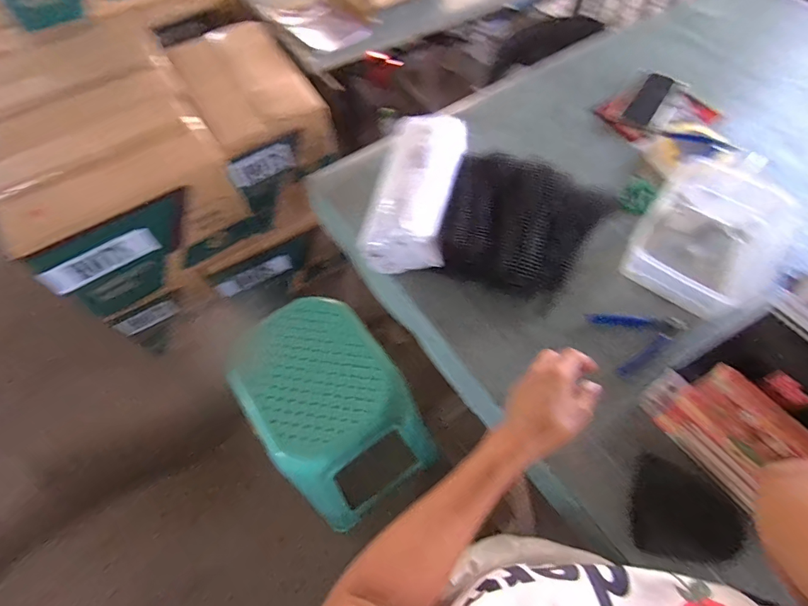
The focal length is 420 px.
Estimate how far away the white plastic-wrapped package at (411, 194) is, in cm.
61.2
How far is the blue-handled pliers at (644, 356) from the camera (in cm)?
55.5
